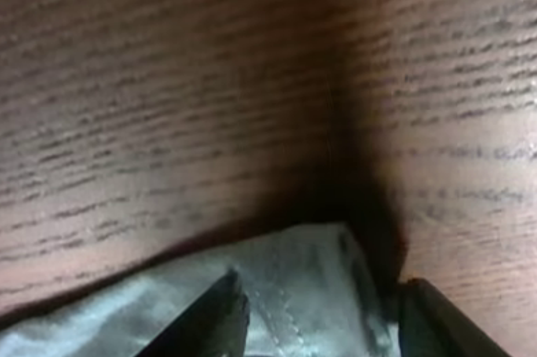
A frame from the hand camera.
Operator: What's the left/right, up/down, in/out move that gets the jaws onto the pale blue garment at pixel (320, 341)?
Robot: Travel 0.0 inches right, 0.4 inches down and 0.1 inches back.
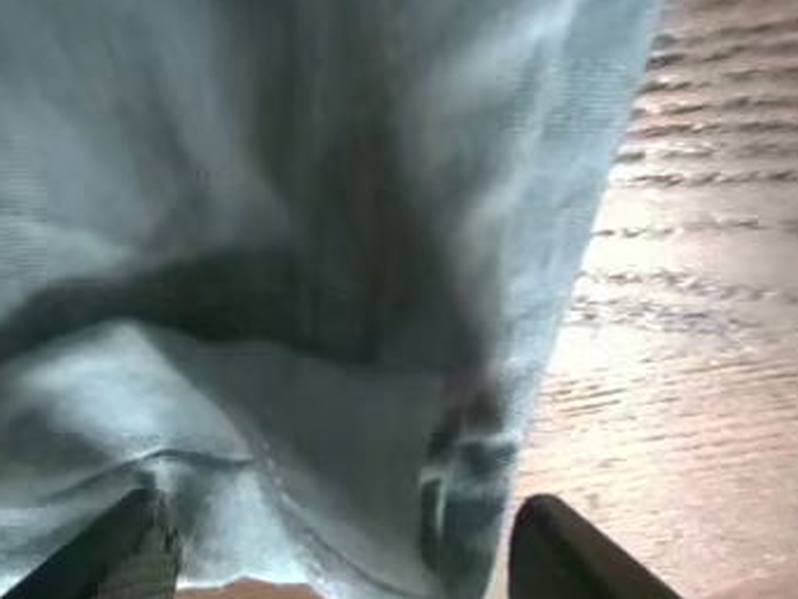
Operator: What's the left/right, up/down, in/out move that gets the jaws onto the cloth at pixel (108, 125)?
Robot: Travel 0.8 inches left, 2.1 inches up and 0.2 inches back.
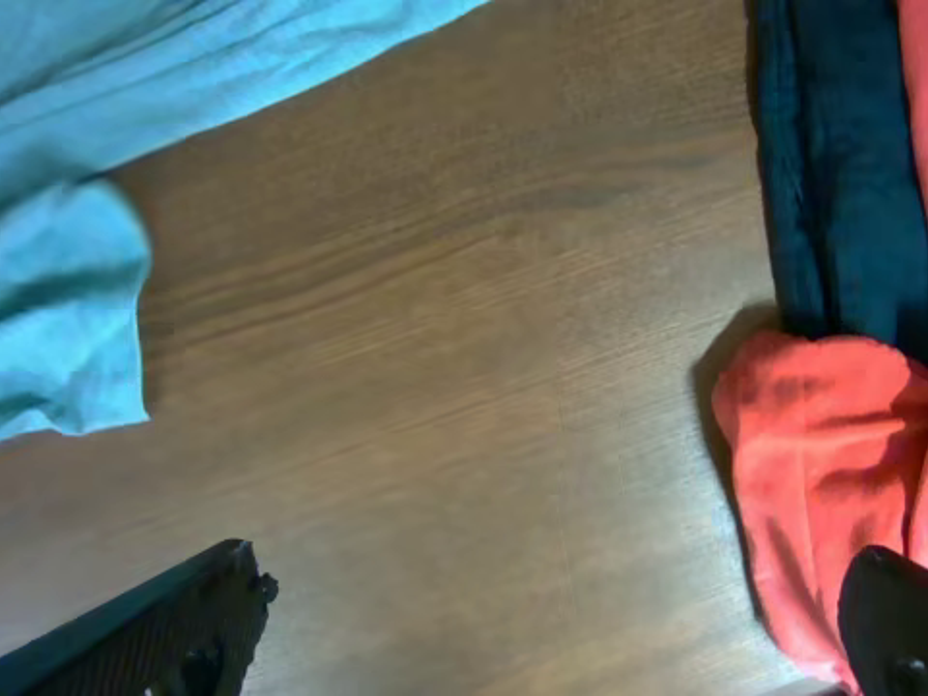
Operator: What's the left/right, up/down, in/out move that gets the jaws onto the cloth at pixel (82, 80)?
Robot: Travel 8.2 inches left, 2.5 inches up and 8.8 inches forward.
